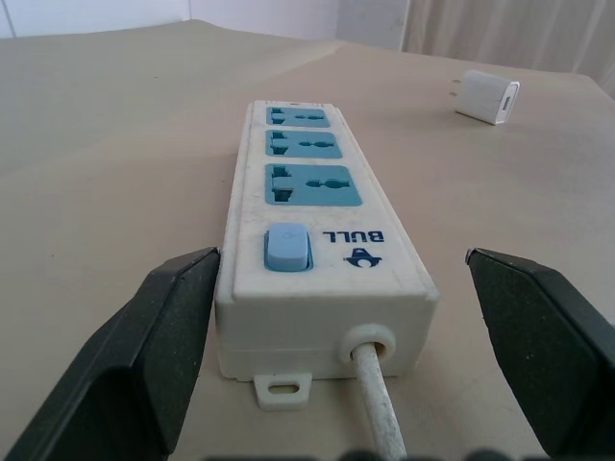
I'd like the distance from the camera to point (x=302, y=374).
about 106 mm
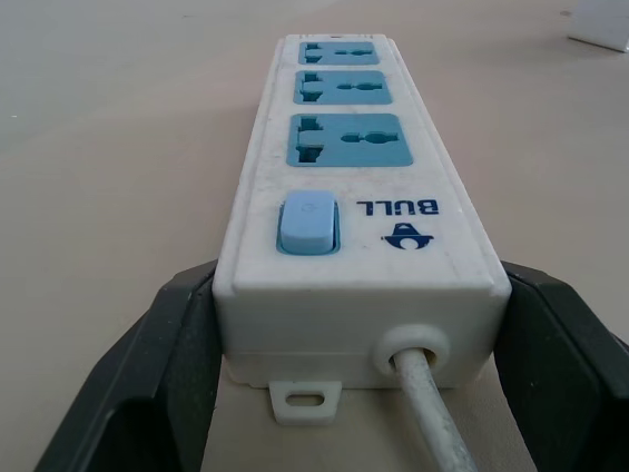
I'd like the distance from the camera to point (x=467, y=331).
about 83 mm
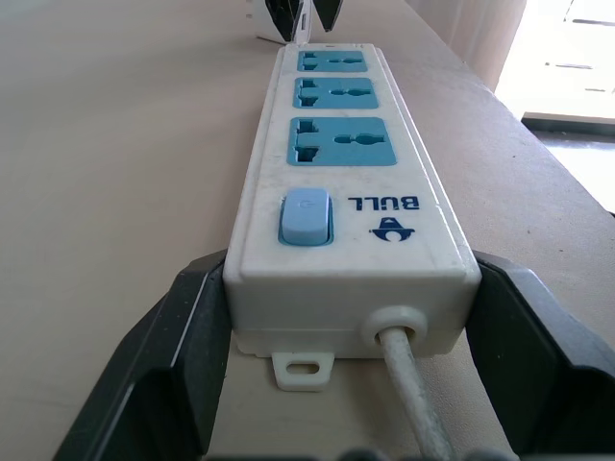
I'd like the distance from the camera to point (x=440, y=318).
about 88 mm
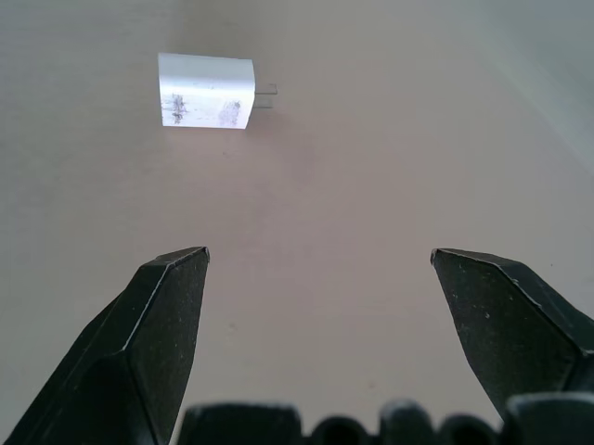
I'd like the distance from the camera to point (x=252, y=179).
about 222 mm
